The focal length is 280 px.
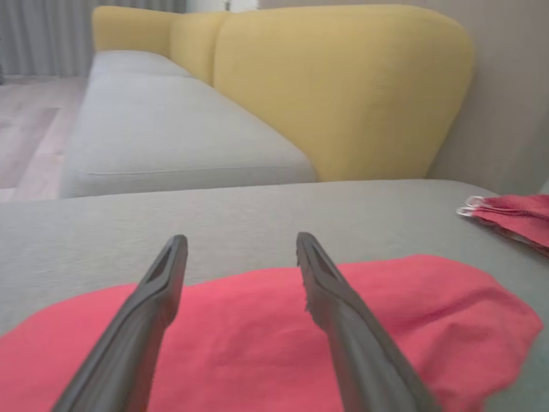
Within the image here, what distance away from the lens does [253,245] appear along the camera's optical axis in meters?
0.299

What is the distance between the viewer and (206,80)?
5.091ft

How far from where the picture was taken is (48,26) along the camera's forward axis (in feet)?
8.442

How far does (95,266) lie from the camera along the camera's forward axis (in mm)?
234

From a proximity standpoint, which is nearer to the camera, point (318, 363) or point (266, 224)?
point (318, 363)

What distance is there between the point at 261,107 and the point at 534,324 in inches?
37.22

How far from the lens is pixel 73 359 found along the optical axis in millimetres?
126

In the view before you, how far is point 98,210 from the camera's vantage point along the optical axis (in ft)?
1.036

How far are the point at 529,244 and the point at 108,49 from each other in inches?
116.82

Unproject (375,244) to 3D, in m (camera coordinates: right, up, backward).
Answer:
(0.118, -0.045, -0.342)

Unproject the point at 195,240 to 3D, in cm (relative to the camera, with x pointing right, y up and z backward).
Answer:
(-8.4, -3.7, -29.1)

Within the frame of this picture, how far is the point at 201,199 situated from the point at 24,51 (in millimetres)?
3662

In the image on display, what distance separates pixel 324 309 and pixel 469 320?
0.168m

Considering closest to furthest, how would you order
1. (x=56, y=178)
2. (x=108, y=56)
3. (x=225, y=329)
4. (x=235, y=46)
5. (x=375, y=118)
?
1. (x=225, y=329)
2. (x=375, y=118)
3. (x=56, y=178)
4. (x=235, y=46)
5. (x=108, y=56)

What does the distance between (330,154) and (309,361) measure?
0.619 meters

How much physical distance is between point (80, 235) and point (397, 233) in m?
0.374

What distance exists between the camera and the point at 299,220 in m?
0.361

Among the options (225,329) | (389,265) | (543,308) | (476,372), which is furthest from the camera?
(543,308)

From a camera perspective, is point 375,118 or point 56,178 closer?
point 375,118

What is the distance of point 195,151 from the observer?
0.585 m

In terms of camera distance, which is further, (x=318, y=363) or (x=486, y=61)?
(x=486, y=61)

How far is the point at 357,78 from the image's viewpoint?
0.644 meters

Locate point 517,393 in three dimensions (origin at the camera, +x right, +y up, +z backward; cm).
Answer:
(18.7, -14.5, -21.8)
